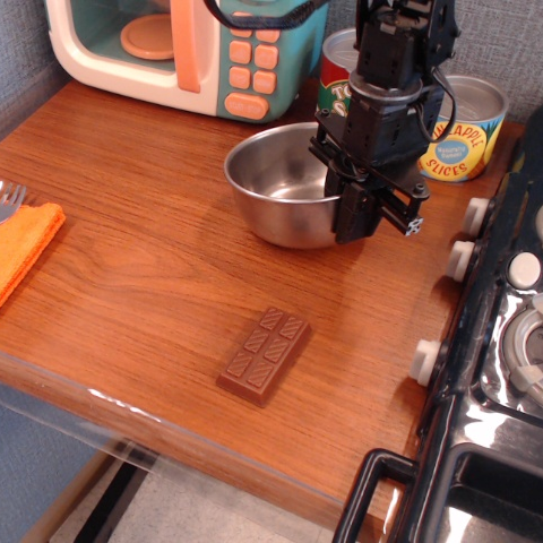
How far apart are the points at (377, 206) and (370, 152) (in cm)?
3.5
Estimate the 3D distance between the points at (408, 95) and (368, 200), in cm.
6.8
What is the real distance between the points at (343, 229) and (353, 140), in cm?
5.9
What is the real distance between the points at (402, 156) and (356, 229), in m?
0.051
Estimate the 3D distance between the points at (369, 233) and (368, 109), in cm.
9.3
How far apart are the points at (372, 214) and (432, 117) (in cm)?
7.1
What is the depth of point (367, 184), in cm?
41.1
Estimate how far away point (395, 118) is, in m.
0.385
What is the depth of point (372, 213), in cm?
42.2
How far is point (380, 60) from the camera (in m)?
0.367
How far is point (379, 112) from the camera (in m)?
0.379
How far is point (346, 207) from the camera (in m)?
0.425
